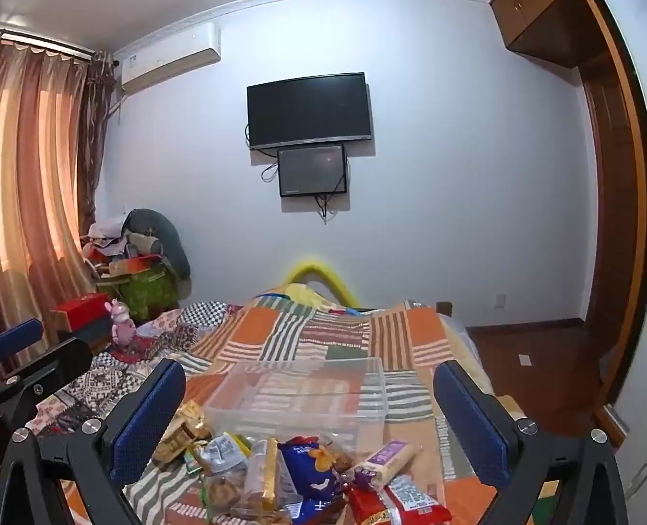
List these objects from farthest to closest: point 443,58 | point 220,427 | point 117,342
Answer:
point 443,58 > point 117,342 > point 220,427

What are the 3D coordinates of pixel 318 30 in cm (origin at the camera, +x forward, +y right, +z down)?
(151.2, -1.0, -153.3)

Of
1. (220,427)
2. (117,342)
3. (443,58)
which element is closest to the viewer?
(220,427)

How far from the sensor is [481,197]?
1.626m

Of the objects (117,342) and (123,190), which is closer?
(117,342)

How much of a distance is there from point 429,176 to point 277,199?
0.930 metres

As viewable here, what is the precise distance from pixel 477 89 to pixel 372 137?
816 mm

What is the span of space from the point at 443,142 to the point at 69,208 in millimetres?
2502

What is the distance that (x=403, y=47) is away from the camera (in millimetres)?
1481

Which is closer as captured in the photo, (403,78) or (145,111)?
(403,78)

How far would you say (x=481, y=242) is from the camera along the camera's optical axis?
1.685 meters

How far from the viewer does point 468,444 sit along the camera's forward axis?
0.077 meters

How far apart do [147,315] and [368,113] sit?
5.775ft

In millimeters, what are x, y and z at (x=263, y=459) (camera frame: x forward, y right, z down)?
(268, -64, 216)

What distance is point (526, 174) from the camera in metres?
1.547

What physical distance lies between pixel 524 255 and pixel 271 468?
78.89 inches

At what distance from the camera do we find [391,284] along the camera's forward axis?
1813 millimetres

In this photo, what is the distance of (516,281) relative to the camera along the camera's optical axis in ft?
5.589

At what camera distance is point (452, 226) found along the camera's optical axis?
5.545 ft

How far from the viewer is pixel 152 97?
1715 mm

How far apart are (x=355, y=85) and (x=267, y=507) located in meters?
1.853

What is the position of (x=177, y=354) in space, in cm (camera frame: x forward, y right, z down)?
(98.0, -54.7, 34.0)

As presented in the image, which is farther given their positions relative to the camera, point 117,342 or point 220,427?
point 117,342
